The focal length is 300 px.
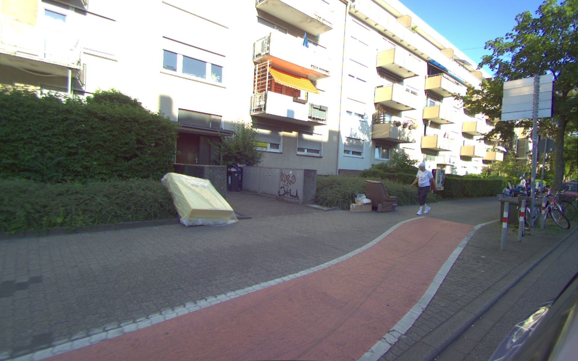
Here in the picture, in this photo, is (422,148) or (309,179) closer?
(309,179)

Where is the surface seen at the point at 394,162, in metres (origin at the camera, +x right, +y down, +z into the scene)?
(7.20, -0.93, 19.65)

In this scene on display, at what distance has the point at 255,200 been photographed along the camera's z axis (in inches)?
411

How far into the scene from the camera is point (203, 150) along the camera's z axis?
1391 centimetres

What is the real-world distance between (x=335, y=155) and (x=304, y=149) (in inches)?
107

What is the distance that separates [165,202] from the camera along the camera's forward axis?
249 inches

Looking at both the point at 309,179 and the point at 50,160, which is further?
the point at 309,179

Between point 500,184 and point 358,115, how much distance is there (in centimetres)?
1074

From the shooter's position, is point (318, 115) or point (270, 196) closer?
point (270, 196)

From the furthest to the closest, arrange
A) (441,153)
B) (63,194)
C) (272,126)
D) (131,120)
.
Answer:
1. (441,153)
2. (272,126)
3. (131,120)
4. (63,194)

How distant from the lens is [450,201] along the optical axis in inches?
567

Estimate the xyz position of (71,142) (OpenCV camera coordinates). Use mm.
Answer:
(-5016, -780, 7009)

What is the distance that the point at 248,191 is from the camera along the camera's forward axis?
41.2ft

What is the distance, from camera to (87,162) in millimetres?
7261

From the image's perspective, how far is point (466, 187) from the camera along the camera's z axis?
16.6 meters

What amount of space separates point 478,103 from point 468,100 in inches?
21.2

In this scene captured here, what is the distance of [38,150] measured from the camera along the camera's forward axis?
6683 millimetres

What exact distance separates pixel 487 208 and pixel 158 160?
1253 cm

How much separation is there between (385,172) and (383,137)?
7.26 m

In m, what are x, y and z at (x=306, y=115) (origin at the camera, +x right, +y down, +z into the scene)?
(1.20, -3.29, 16.46)

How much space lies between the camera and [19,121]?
6453mm

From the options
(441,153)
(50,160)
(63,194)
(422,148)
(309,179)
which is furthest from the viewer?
(441,153)

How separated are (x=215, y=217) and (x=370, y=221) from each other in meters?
4.00
